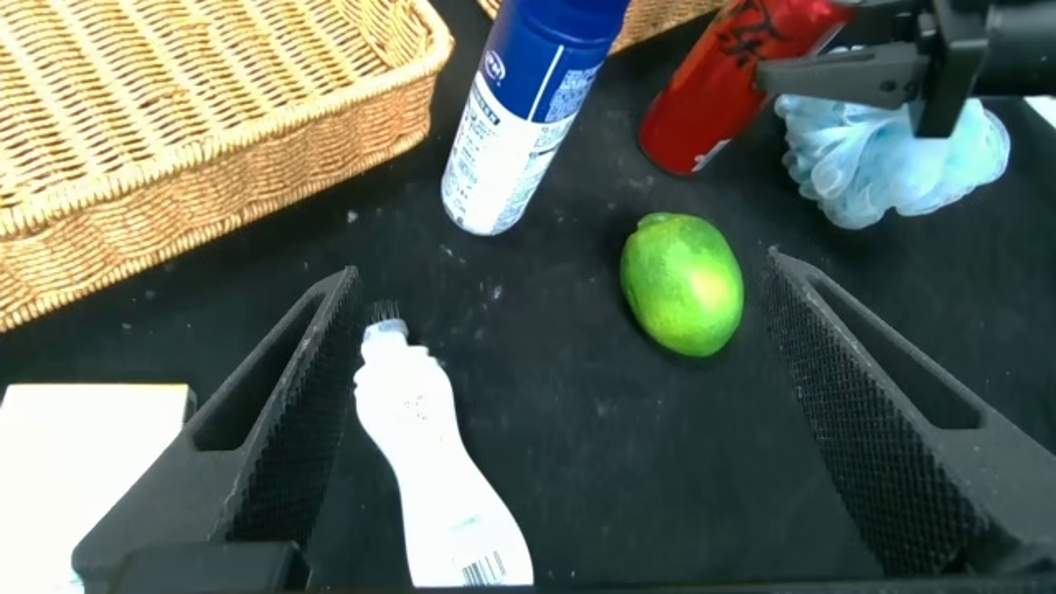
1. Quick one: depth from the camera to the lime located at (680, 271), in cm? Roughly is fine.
28 cm
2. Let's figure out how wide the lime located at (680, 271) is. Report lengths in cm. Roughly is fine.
6 cm
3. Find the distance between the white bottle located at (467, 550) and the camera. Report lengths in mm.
213 mm
